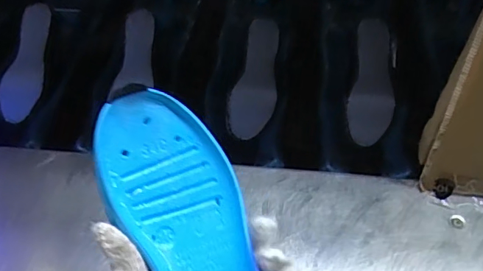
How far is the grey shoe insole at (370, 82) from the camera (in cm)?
78.2
